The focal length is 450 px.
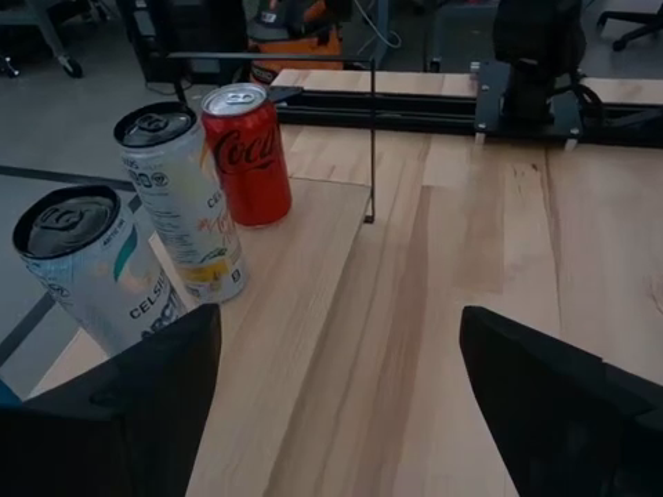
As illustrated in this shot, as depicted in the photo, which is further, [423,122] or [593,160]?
[423,122]

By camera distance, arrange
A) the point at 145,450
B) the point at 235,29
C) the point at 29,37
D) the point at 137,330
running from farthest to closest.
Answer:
the point at 29,37
the point at 235,29
the point at 137,330
the point at 145,450

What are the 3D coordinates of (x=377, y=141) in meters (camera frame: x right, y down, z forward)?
(0.062, -0.146, 0.616)

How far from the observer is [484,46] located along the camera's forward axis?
9.359 ft

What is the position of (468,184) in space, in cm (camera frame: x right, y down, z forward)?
(16.1, -7.6, 53.6)

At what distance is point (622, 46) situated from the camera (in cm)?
274.4

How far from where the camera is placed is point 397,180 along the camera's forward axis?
0.551 m

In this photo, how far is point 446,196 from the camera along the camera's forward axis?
52.2 centimetres

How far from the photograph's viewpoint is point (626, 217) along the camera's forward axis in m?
0.475

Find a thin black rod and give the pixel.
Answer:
(372, 138)

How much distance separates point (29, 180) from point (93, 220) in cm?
253.2

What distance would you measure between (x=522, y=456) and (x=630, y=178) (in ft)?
1.779

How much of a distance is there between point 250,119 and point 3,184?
2537 mm

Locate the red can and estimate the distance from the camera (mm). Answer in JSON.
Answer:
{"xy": [247, 153], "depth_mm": 372}

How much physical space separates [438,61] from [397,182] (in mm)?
2434

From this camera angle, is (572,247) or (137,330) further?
(572,247)

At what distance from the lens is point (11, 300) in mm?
1648

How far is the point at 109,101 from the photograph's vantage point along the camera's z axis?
2855 millimetres

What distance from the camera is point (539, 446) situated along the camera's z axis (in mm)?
80
